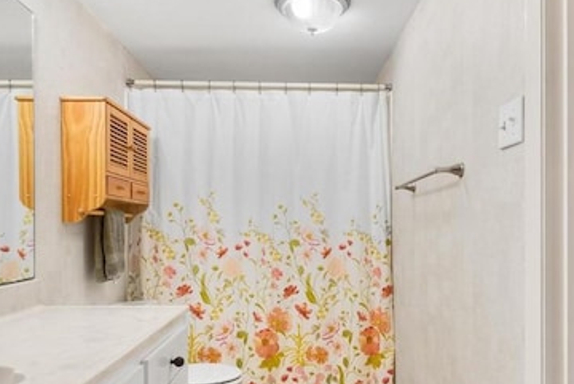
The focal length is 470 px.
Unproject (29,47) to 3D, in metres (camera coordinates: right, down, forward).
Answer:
(-0.90, -0.50, 1.74)

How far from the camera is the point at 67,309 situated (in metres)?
1.65

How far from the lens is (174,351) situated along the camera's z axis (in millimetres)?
1514

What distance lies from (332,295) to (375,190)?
2.10 ft

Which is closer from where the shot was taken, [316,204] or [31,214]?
[31,214]

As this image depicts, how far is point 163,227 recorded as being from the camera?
2603mm

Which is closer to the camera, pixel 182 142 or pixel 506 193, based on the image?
pixel 506 193

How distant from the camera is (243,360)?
2.52 metres

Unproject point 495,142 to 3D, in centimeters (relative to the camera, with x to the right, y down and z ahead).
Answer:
(58, -13, 131)

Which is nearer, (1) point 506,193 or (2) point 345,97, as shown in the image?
(1) point 506,193

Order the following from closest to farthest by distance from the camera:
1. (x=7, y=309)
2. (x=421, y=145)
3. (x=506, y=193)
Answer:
(x=506, y=193) < (x=7, y=309) < (x=421, y=145)

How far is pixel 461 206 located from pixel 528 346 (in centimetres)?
60

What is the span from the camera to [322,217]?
2.62 metres

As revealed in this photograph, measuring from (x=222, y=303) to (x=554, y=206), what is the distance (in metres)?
1.90

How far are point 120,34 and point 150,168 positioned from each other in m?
0.71

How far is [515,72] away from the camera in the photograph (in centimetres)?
121

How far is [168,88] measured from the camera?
2698 mm

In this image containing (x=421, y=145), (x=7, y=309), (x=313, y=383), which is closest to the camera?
(x=7, y=309)

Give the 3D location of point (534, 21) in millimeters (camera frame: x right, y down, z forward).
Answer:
(561, -379, 1089)

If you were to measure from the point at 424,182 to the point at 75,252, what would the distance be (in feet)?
5.00

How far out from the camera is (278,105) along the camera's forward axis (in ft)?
8.85

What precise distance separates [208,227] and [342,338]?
38.4 inches

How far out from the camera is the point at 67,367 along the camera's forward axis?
0.93m
